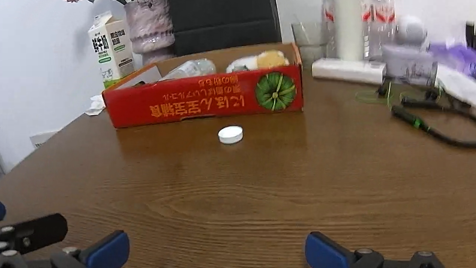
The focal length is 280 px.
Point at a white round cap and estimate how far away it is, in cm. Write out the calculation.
Position in the image: (230, 134)
Edges: (218, 137), (243, 132)
Size in pixels = √((243 - 218)² + (137 - 132)²) = 25 px
Physical size ≈ 3.1 cm
Distance from the camera = focal length · physical size / size in pixels = 280 · 3.1 / 25 = 34.7 cm
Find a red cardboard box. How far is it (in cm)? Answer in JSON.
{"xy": [205, 102], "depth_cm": 40.7}
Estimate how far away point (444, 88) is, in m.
0.338
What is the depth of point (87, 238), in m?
0.239
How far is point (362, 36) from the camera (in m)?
0.493
